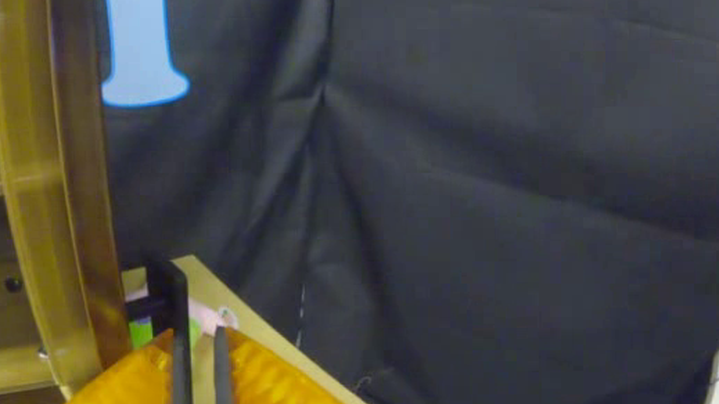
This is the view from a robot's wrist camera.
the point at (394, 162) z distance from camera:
38.1 inches.
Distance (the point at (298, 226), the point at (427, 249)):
14.6 inches.
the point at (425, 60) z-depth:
32.9 inches.
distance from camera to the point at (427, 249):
38.4 inches.
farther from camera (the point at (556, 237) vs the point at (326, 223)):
The point at (326, 223).
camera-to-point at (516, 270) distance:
33.3 inches.
